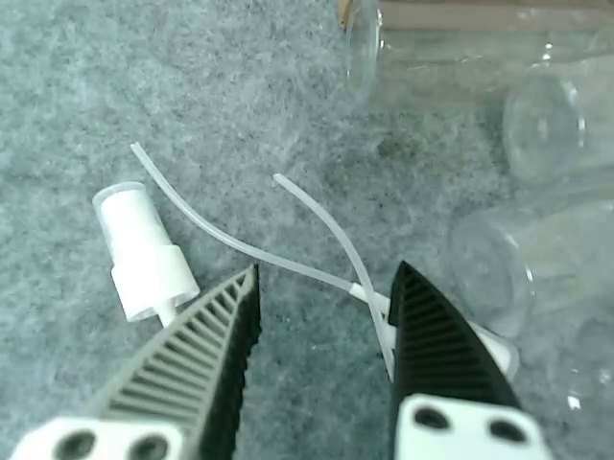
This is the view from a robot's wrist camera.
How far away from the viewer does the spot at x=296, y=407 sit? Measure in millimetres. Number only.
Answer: 143
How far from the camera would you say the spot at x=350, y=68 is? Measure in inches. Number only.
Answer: 6.6
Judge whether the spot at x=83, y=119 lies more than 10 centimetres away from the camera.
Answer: Yep.
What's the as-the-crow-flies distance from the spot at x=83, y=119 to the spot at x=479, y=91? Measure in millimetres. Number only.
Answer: 145
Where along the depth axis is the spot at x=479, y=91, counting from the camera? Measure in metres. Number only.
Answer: 0.162
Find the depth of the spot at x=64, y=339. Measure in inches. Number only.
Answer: 5.6
